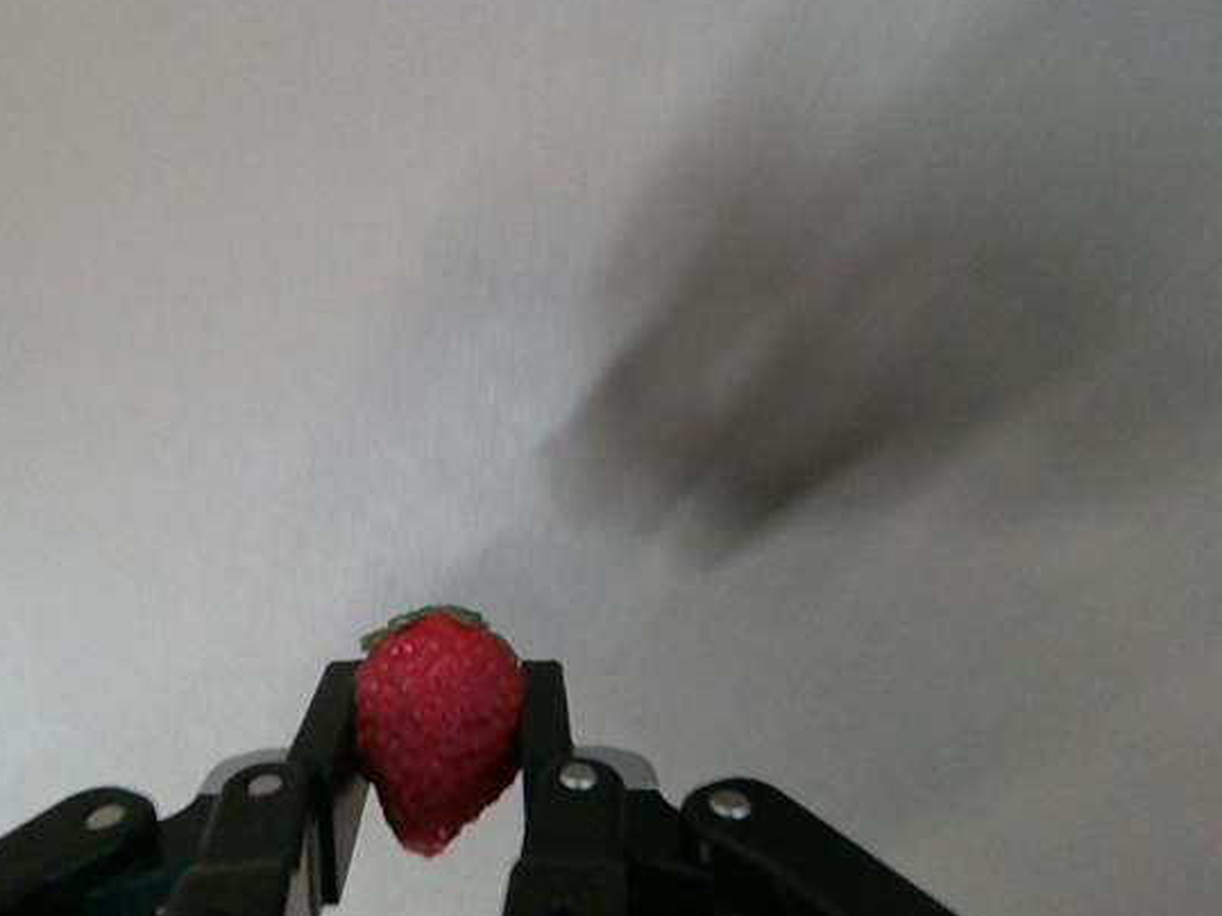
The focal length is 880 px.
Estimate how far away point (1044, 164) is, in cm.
13.6
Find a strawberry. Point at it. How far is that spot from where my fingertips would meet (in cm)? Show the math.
Where the fingertips would meet: pixel (444, 708), depth ≈ 16.4 cm
Strawberry: pixel (438, 681), depth ≈ 13.8 cm
Ahead = object depth - fingertip depth = 13.8 - 16.4 = -2.6 cm
Right of the fingertips ≈ 0.1 cm
Down from the fingertips ≈ -1.4 cm
Straight-line distance = sqrt(ahead^2 + right^2 + down^2) = sqrt((-2.6)^2 + 0.1^2 + (-1.4)^2) = 3.0 cm
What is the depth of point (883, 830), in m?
0.192
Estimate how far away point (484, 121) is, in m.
0.167
